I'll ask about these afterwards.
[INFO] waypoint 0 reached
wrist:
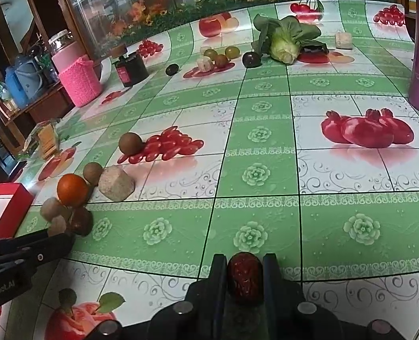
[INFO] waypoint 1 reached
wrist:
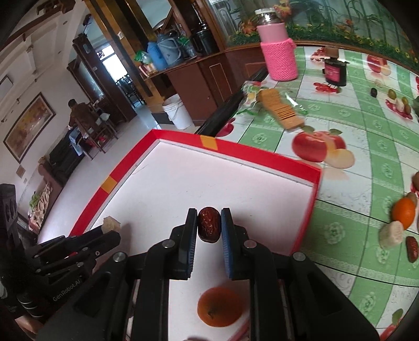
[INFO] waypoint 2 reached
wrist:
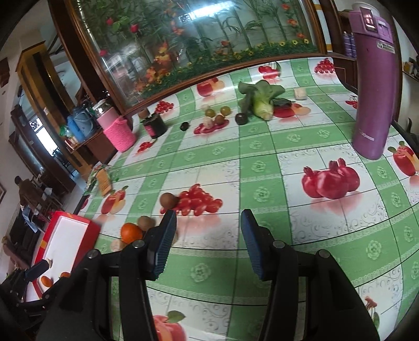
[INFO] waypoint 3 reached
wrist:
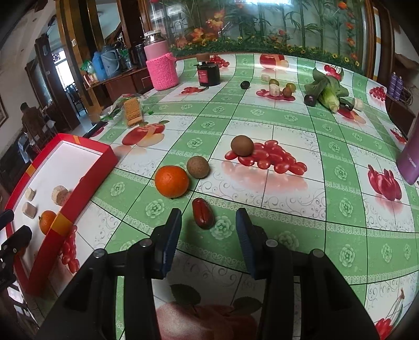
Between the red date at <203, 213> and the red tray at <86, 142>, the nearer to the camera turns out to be the red date.
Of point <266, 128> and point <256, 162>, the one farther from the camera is point <266, 128>.
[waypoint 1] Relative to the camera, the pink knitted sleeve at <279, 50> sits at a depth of 25 centimetres.
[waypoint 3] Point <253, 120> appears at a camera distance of 23 centimetres.
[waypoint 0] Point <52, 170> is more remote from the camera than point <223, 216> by 15 centimetres.
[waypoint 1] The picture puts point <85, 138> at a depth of 240 centimetres.
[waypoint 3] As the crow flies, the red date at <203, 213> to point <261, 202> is 6 centimetres.
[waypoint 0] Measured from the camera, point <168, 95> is 35 centimetres away.
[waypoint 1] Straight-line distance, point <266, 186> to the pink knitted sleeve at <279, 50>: 30 centimetres.
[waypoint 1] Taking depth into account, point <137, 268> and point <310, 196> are 15 centimetres apart.
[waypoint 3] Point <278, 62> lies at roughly 37 centimetres from the camera.
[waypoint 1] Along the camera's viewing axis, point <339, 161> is 14 centimetres out.
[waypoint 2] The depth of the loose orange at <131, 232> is 19 centimetres.
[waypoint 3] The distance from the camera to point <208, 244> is 12 centimetres.
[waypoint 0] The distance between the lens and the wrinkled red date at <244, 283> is 10 centimetres.
